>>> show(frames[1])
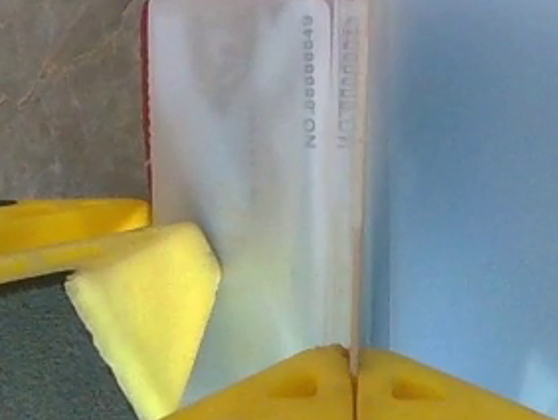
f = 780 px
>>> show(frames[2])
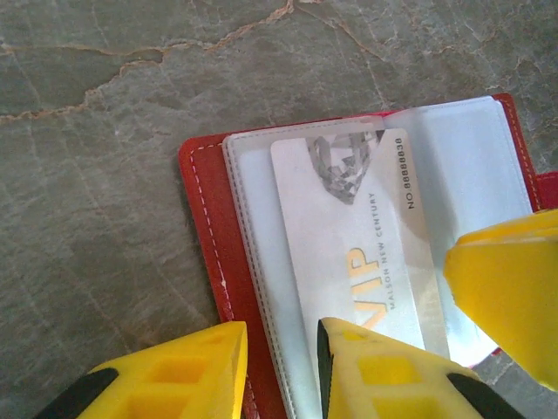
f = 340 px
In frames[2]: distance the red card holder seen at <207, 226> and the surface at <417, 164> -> Roughly 7.8 centimetres
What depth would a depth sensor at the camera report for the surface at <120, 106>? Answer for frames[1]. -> Roughly 21.6 centimetres
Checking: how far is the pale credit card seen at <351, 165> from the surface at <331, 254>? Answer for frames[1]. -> Roughly 1.6 centimetres
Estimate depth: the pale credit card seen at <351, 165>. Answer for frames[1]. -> Roughly 13.2 centimetres
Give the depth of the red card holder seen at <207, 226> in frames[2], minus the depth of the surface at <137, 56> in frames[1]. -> -11.3 centimetres
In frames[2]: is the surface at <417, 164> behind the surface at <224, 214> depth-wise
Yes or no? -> Yes
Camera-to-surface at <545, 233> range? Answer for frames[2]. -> Roughly 8.2 centimetres
